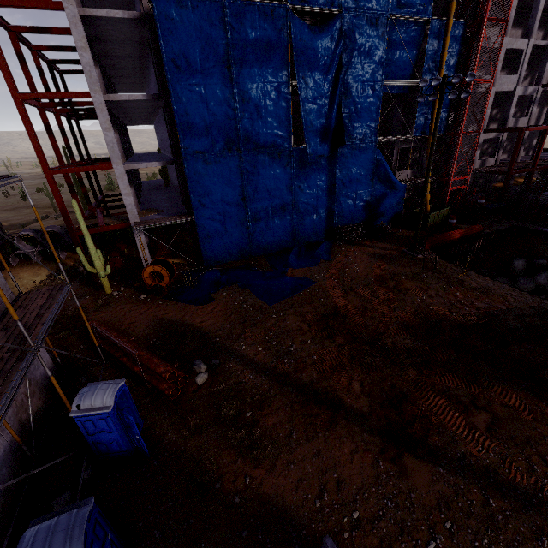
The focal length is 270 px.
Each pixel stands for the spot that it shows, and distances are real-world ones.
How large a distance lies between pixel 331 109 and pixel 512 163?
21660 mm

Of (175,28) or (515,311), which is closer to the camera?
(515,311)

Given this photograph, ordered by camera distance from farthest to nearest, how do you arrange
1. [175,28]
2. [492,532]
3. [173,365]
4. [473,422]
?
[175,28] → [173,365] → [473,422] → [492,532]

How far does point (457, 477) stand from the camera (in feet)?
25.4

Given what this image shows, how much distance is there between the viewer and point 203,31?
15.8 meters

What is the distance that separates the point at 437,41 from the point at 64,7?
25.5 meters

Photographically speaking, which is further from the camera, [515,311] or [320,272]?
[320,272]

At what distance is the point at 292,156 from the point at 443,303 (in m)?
14.3

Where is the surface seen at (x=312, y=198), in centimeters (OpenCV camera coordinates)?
(325, -631, 2283)

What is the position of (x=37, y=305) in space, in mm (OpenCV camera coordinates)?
(-7966, 1052, 9219)

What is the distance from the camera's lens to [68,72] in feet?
88.3

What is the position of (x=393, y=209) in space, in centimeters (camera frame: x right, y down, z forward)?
(1159, -627, 2658)

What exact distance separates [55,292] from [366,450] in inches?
470

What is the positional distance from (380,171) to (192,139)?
16.1m

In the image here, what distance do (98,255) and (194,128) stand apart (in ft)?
33.7

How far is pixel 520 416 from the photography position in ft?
30.3

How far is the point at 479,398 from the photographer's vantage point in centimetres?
1001

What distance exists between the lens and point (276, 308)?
52.0 feet

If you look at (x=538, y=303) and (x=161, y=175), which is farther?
(x=161, y=175)

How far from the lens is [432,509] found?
23.4 ft

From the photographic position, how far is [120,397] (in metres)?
9.17

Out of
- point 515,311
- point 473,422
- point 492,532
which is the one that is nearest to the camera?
point 492,532

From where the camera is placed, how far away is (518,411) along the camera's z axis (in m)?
9.45
